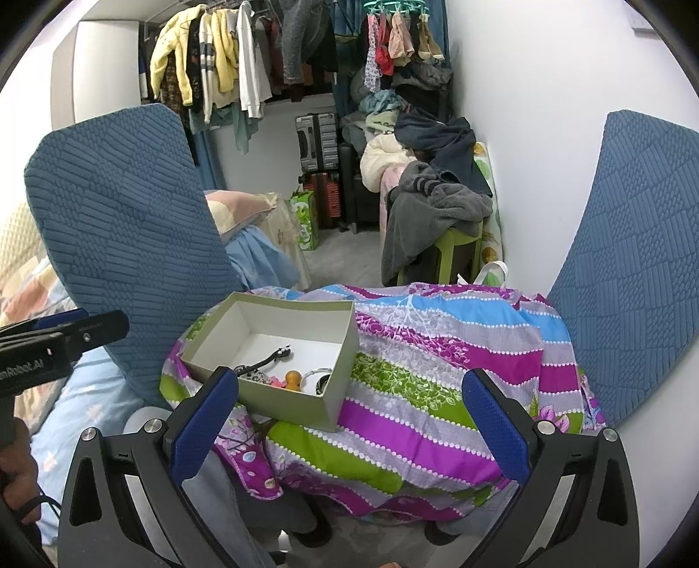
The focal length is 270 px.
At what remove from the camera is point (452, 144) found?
38.76 inches

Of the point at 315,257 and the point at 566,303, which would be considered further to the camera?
the point at 315,257

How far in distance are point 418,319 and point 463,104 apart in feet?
4.521

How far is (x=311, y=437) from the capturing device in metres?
0.350

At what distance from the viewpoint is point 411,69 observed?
106.7cm

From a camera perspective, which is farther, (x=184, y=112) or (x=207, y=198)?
(x=184, y=112)

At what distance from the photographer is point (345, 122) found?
1652mm

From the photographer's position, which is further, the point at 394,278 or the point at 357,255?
the point at 357,255

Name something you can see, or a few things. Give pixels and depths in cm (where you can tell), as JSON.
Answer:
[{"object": "blue textured cushion", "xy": [127, 232], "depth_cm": 30.4}, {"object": "open green cardboard box", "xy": [345, 354]}, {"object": "orange bead", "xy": [293, 376], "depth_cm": 42.4}, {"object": "black necklace", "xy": [267, 361]}, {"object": "striped colourful cloth", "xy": [437, 350], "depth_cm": 47.0}]

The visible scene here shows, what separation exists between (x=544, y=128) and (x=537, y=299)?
1.560ft

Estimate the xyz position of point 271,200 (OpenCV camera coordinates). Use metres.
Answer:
(-0.274, -0.325, 0.900)

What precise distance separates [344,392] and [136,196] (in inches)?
17.97

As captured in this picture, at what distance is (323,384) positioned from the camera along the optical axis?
1.393 feet

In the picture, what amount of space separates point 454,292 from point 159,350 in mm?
610

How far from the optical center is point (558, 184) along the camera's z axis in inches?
18.83

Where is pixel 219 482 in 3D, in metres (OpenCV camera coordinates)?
(-0.167, 0.250, 0.256)

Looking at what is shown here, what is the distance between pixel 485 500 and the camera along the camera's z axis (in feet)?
1.019

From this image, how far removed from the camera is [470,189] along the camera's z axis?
0.914m
